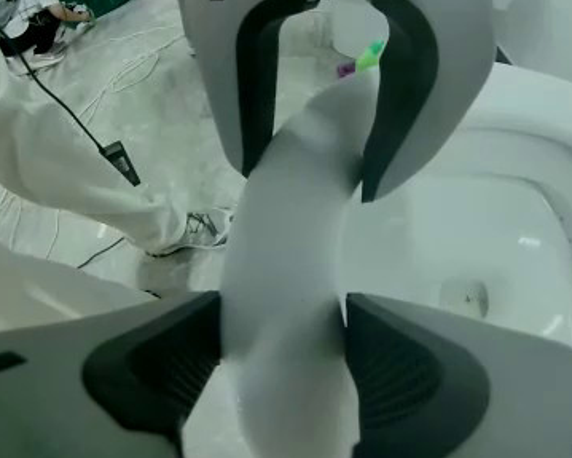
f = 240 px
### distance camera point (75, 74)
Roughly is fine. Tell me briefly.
In camera coordinates, point (75, 74) has a depth of 107 cm.

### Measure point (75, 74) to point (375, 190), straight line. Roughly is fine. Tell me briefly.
The 3D distance between point (75, 74) and point (375, 190) comes to 198 cm.

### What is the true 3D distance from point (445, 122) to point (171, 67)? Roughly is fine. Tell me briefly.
The segment joining point (445, 122) and point (171, 67) has a length of 124 cm.

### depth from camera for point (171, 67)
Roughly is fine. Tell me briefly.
The range from the camera to point (171, 67) is 90 cm.

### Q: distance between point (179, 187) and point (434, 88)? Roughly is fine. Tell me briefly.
Going straight from point (179, 187) to point (434, 88) covers 75 cm.

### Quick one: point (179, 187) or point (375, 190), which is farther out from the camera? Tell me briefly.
Of point (375, 190) and point (179, 187), the one sitting further away is point (179, 187).

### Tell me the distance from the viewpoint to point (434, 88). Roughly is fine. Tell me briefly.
The z-distance from the camera to point (434, 88) is 7 cm.

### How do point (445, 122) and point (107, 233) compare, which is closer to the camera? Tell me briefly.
Looking at point (445, 122) and point (107, 233), the camera sits closer to point (445, 122).

